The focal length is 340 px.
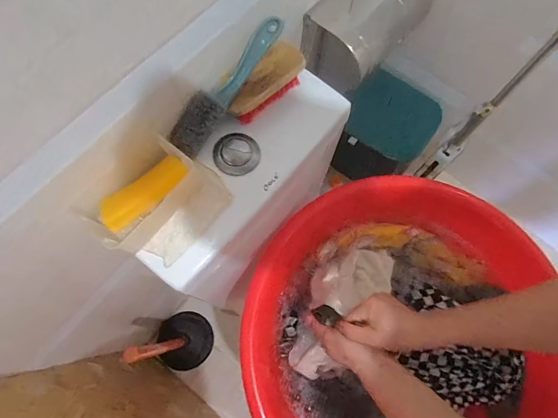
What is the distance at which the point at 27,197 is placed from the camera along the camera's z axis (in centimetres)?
33.3

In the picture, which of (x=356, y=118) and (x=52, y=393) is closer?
(x=52, y=393)

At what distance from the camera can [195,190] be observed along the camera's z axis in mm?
401

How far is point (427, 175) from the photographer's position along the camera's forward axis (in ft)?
3.384

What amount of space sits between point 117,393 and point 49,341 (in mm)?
171

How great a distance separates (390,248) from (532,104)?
604 millimetres

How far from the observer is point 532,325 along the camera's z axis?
38.2 cm

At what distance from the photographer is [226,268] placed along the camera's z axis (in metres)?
0.488

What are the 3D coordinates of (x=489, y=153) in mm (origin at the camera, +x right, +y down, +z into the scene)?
(657, -175, 1055)

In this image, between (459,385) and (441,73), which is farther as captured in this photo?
(441,73)

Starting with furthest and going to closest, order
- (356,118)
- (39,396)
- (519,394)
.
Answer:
(356,118) > (519,394) > (39,396)

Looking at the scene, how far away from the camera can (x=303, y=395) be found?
0.559 m

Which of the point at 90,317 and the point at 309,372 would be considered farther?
the point at 90,317

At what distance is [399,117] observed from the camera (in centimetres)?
76.6

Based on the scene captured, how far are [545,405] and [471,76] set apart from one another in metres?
0.634

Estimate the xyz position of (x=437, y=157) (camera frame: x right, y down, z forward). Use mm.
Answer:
(470, -154, 1000)

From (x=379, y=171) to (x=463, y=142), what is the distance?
0.280 m

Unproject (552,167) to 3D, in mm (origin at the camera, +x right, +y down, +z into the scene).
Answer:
(810, -123, 997)

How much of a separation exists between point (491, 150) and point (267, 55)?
90.3cm

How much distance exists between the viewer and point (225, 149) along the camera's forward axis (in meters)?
0.438

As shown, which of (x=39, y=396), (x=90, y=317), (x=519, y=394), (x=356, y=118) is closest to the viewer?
(x=39, y=396)

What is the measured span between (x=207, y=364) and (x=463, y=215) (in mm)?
830

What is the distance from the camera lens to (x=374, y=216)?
64.1 cm
